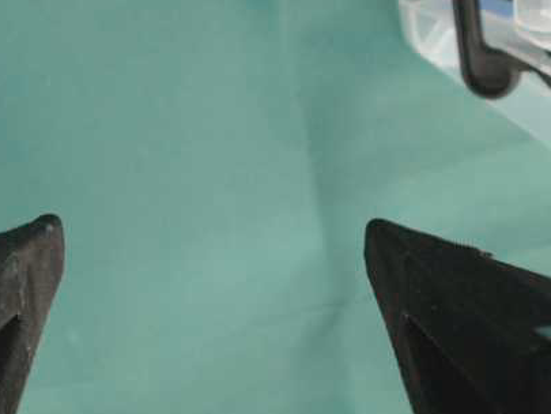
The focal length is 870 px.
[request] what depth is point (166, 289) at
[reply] Looks like 44.1 centimeters.
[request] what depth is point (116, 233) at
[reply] Looks like 42.2 centimeters.
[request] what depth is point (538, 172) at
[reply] Looks like 46.9 centimeters.
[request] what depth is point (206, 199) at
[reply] Looks like 42.6 centimeters.
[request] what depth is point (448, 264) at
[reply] Looks like 13.3 centimeters.
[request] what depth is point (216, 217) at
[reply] Looks like 43.1 centimeters.
